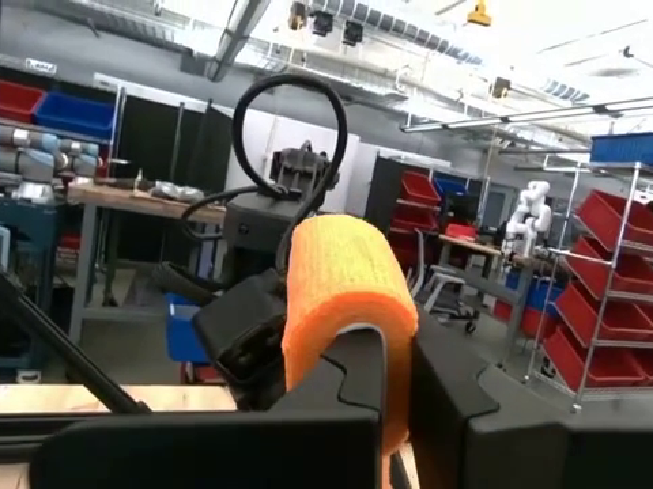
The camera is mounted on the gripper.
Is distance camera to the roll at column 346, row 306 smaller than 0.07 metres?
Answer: No
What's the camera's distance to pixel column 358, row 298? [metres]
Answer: Around 0.086 metres
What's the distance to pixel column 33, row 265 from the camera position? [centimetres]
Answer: Around 206.5 centimetres
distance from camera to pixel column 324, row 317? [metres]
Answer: Around 0.086 metres
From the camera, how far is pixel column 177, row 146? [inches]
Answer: Around 143.5 inches
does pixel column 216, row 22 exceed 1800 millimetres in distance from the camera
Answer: Yes
